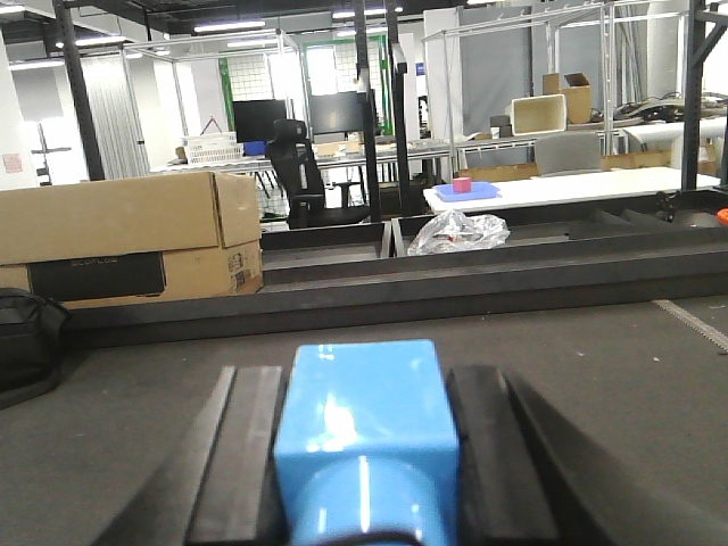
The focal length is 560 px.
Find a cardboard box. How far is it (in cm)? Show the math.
Pixel: (167, 238)
Edges: (123, 180), (134, 301)
Apparent span = √((134 - 123)² + (301 - 180)²) = 121 px
Real span ≈ 21.0 cm
Distance = focal length · real span / apparent span = 560 · 21.0 / 121 = 97.2 cm
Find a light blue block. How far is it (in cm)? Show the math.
Pixel: (365, 452)
Edges: (275, 443), (457, 443)
Apparent span = 457 - 275 = 182 px
Real span ≈ 2.7 cm
Distance = focal length · real span / apparent span = 560 · 2.7 / 182 = 8.3 cm
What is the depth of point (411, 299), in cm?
94.5
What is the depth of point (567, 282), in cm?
93.3
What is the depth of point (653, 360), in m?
0.75
